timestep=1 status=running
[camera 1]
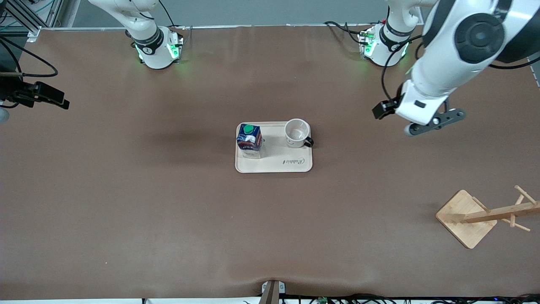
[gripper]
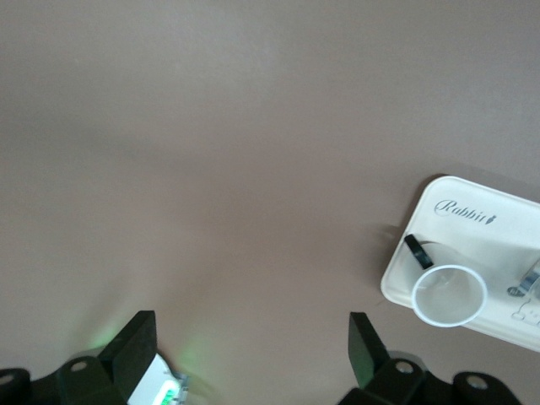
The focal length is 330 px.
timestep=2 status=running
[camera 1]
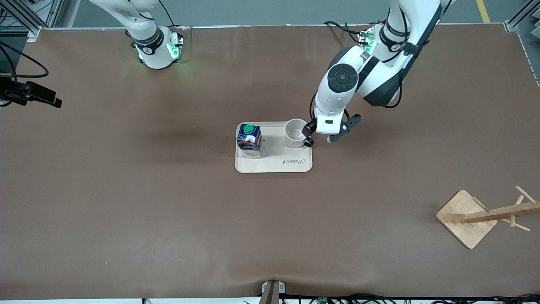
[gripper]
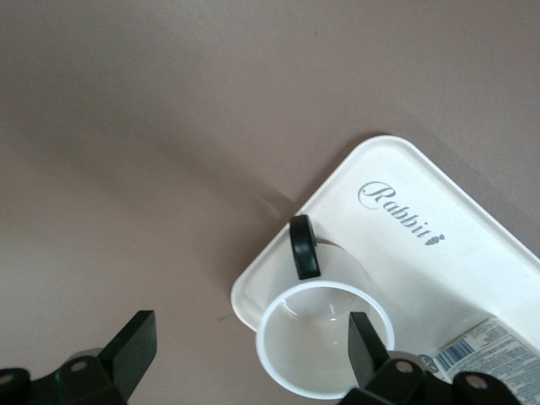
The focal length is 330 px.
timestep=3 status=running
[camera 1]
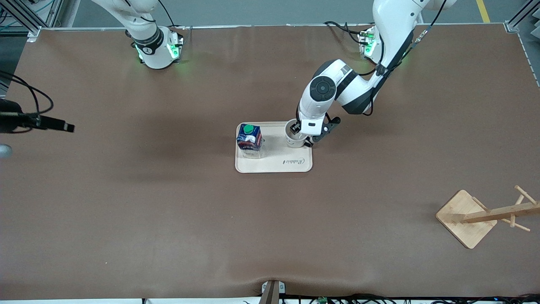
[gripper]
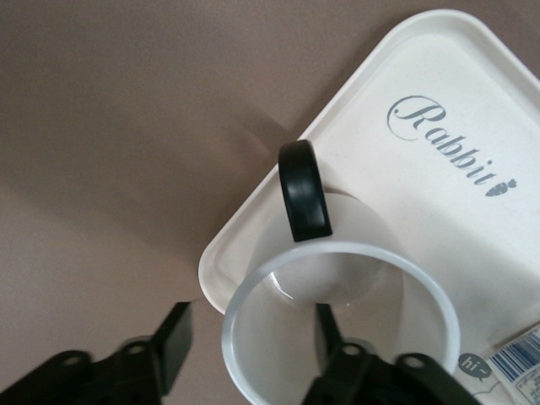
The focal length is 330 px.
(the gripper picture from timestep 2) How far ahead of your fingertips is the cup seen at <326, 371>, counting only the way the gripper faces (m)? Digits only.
0.087
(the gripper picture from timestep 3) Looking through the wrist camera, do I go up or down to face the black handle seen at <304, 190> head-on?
up
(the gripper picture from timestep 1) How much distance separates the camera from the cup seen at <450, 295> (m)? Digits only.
0.501
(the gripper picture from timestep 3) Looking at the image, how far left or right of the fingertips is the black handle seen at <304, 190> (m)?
0.023 right
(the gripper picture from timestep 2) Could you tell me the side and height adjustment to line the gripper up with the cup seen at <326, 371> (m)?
0.052 right, 0.077 down
